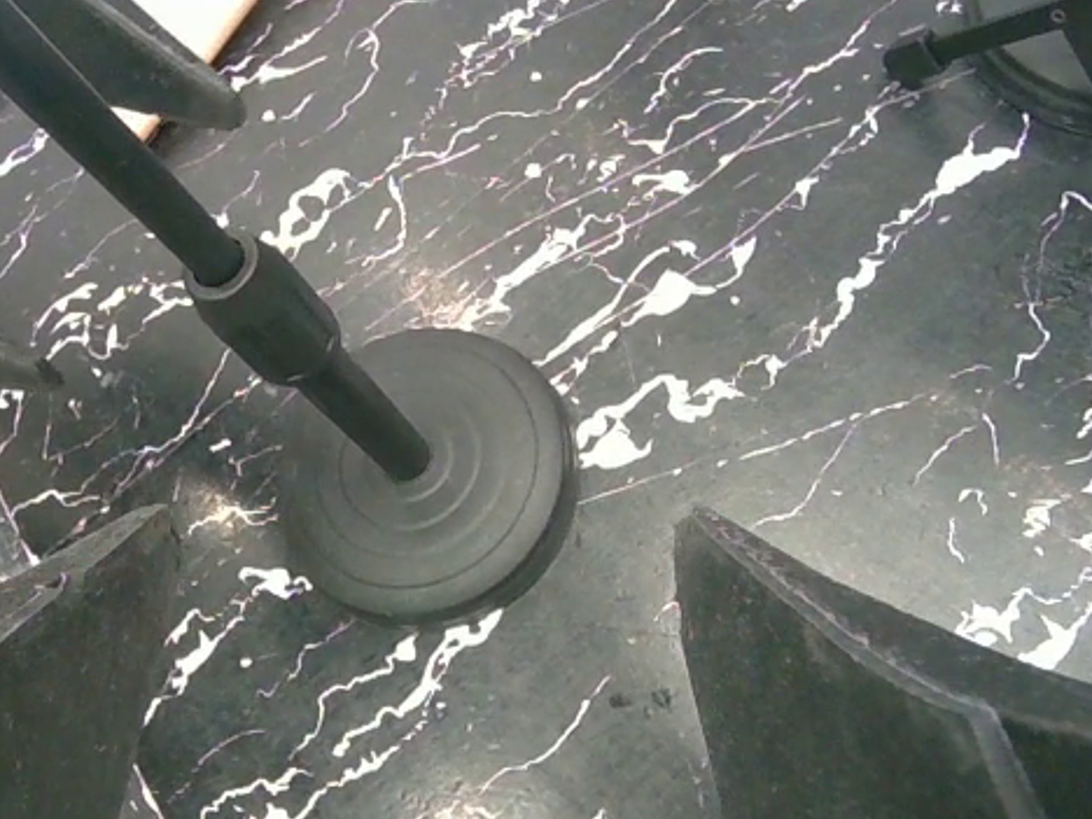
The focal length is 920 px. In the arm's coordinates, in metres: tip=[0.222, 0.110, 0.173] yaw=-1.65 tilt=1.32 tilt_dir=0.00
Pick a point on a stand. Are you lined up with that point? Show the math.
Stand: pixel (432, 516)
Going straight down, the gripper lands at: (573, 681)
Offset right in the picture ~ -0.041 m
Offset up in the picture ~ 0.052 m
Picture right, in the arm's axes = (cos(yaw), sin(yaw)) = (cos(-1.65), sin(-1.65)) = (-0.079, -0.997)
Picture up, in the arm's axes = (-sin(yaw), cos(yaw)) = (0.997, -0.079)
Move = offset right * picture right + offset up * picture up = -0.041 * (-0.079, -0.997) + 0.052 * (0.997, -0.079) = (0.055, 0.037) m
Goal = tip + move = (0.222, 0.110) + (0.055, 0.037) = (0.277, 0.147) m
Distance to move = sqrt(0.055**2 + 0.037**2) = 0.066 m
Lined up (within 0.02 m)? 0.066 >= 0.02, so no
